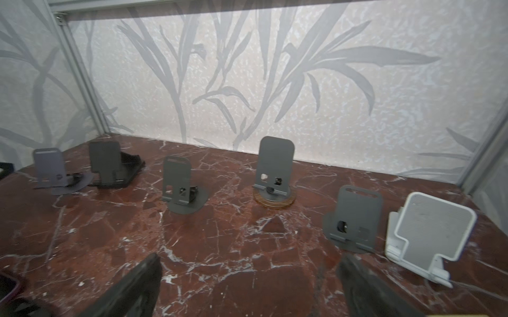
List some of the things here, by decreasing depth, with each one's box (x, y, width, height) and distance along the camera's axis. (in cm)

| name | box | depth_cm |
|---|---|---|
| black phone stand | [89, 141, 56, 47] | 41.7 |
| gray phone stand | [33, 148, 60, 47] | 39.6 |
| round wooden coaster | [253, 187, 43, 22] | 38.4 |
| gray phone stand | [253, 136, 43, 72] | 36.1 |
| gray phone stand | [162, 156, 46, 59] | 34.3 |
| gray phone stand | [323, 185, 60, 68] | 27.4 |

